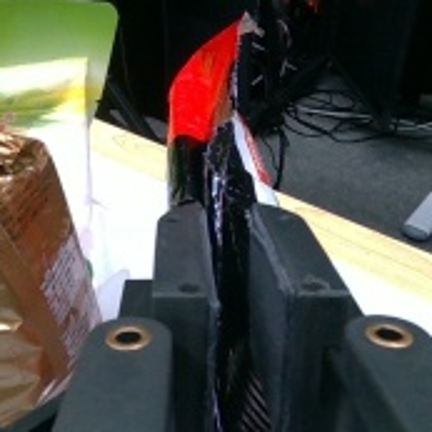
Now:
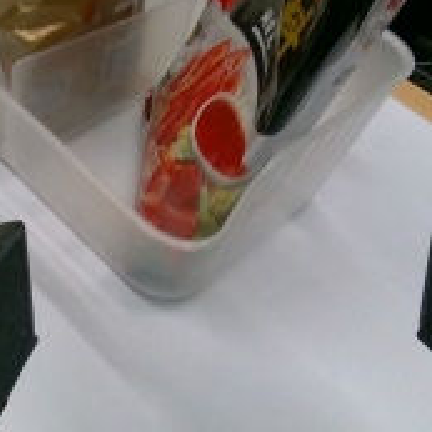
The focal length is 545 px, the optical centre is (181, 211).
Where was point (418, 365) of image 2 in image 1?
out of view
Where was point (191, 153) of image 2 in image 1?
out of view
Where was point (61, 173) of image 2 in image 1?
out of view
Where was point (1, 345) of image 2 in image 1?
on the gripper
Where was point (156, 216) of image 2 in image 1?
out of view
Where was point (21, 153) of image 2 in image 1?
out of view
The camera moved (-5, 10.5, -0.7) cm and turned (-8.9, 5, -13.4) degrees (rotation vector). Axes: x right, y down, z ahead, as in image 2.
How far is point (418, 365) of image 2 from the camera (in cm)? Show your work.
Same point in image 1: out of view, so can't triangulate
Estimated depth ≈ 24.2 cm
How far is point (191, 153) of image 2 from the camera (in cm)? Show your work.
Same point in image 1: out of view, so can't triangulate
Estimated depth ≈ 19.9 cm
